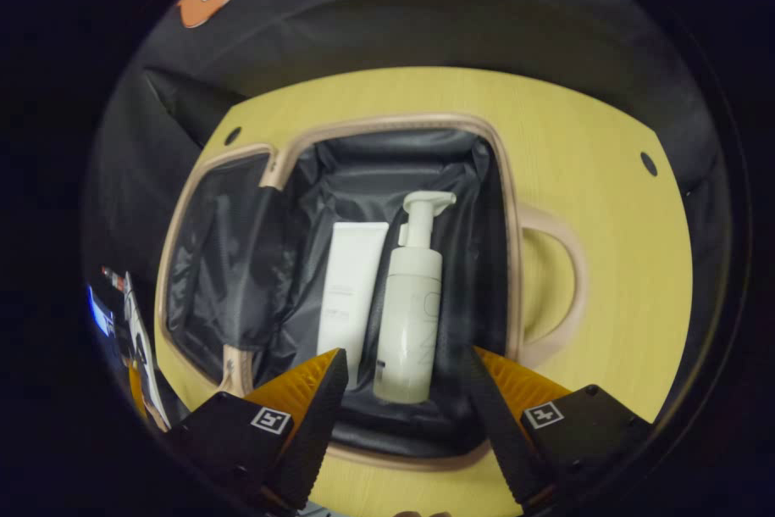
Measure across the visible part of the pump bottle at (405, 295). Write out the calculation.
Actual span ≈ 4.0 cm
Opposite edges: (384, 292), (439, 300)
Apparent span = √((439 − 384)² + (300 − 292)²) = 56 px
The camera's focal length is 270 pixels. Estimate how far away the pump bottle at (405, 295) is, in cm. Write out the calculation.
Depth = focal length × actual span / apparent span = 270 × 4.0 / 56 = 19.3 cm
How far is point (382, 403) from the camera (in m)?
0.187
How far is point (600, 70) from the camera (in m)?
0.283
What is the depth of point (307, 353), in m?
0.223
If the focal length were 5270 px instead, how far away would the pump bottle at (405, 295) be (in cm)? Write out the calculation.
Depth = focal length × actual span / apparent span = 5270 × 4.0 / 56 = 376.4 cm
